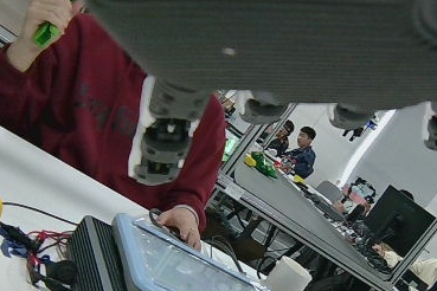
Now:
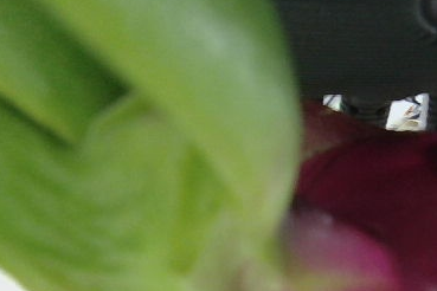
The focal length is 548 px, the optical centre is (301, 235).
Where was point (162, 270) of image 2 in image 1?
out of view
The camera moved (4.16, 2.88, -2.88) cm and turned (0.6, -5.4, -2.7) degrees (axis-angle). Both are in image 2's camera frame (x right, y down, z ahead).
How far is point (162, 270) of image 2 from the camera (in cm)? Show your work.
Same point in image 1: out of view, so can't triangulate
Estimated depth: about 8.3 cm
